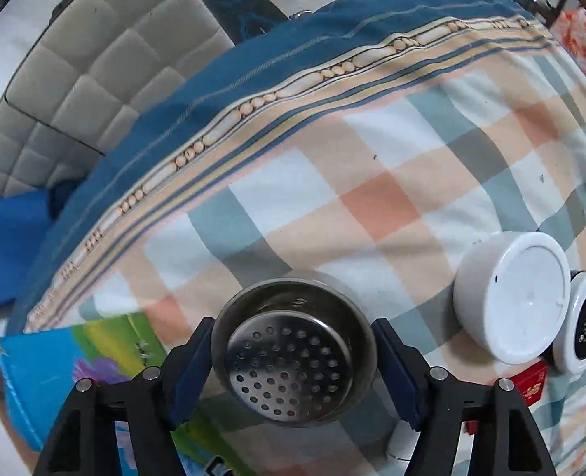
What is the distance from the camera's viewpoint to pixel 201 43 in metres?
0.366

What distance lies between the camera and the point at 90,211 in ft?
0.562

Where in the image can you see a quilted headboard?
(89,78)

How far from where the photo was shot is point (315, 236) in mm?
133

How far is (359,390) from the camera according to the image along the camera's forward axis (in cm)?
8.6

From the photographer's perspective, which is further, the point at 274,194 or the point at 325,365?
the point at 274,194

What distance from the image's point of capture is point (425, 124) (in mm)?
125

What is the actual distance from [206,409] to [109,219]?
0.156 meters

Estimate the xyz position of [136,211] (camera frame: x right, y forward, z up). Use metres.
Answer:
(-0.108, 0.153, 0.020)

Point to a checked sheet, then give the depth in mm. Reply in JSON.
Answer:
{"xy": [378, 205], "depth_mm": 128}

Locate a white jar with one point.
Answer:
(512, 294)

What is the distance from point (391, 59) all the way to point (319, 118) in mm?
74

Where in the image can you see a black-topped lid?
[582,324]

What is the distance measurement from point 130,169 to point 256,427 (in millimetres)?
207

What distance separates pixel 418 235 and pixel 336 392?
0.088 m

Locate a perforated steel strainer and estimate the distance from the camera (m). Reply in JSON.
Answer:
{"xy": [293, 350], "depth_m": 0.083}

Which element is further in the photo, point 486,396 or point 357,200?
point 357,200

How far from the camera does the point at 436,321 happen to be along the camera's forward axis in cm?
12.0

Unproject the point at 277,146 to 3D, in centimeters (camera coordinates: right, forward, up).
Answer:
(-0.8, 13.7, 5.1)

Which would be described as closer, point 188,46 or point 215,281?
point 215,281

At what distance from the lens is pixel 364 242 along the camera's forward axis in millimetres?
129

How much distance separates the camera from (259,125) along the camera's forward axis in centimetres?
14.0
